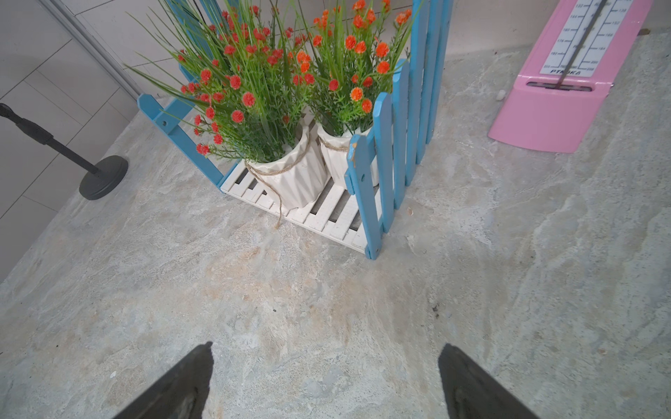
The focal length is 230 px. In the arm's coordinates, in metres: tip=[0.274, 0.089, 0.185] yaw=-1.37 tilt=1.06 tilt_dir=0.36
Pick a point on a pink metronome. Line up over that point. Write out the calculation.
Pink metronome: pixel (555, 98)
Going straight down, the gripper lands at: (374, 371)
Error right in the picture ≈ 0.225 m
Error up in the picture ≈ 0.233 m
Picture right, in the arm's axes = (cos(yaw), sin(yaw)) = (cos(-1.37), sin(-1.37)) = (0.199, -0.980)
Picture up, in the arm's axes = (-sin(yaw), cos(yaw)) = (0.980, 0.199)
Move = error right × picture right + error up × picture up = 0.225 × (0.199, -0.980) + 0.233 × (0.980, 0.199) = (0.273, -0.174) m
Target = tip + move = (0.274, 0.089) + (0.273, -0.174) = (0.547, -0.085) m
Distance to move = √(0.273² + (-0.174)²) = 0.324 m
Lined up before the move (within 0.02 m)? 0.324 ≥ 0.02, so no
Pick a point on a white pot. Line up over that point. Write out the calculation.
White pot: pixel (334, 156)
Going straight down, the gripper lands at: (374, 371)
Error right in the picture ≈ -0.017 m
Error up in the picture ≈ 0.200 m
Picture right, in the arm's axes = (cos(yaw), sin(yaw)) = (cos(-1.37), sin(-1.37)) = (0.199, -0.980)
Picture up, in the arm's axes = (-sin(yaw), cos(yaw)) = (0.980, 0.199)
Move = error right × picture right + error up × picture up = -0.017 × (0.199, -0.980) + 0.200 × (0.980, 0.199) = (0.193, 0.056) m
Target = tip + move = (0.274, 0.089) + (0.193, 0.056) = (0.467, 0.145) m
Distance to move = √(0.193² + 0.056²) = 0.201 m
Lined up before the move (within 0.02 m)? 0.201 ≥ 0.02, so no
